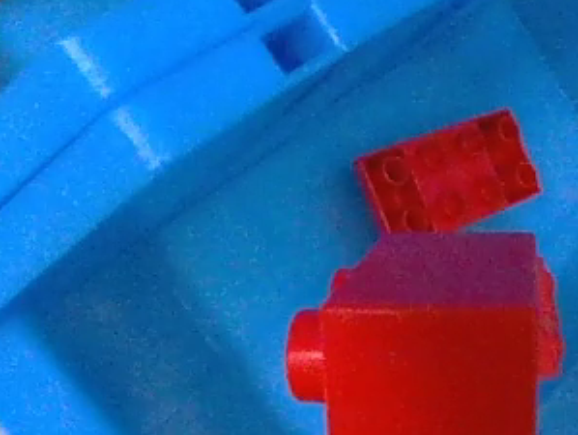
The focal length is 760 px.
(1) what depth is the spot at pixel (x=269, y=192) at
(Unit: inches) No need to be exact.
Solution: Close to 9 inches.
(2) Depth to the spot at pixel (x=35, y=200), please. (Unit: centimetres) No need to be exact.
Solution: 12 centimetres or so.
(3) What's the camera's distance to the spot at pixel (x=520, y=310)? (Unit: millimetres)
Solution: The depth is 61 millimetres.
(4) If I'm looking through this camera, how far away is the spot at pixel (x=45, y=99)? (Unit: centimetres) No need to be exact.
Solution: Around 12 centimetres.
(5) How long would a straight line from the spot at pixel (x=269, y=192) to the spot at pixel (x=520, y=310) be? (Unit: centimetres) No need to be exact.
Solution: My estimate is 18 centimetres.
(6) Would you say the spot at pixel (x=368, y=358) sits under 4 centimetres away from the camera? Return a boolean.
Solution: False
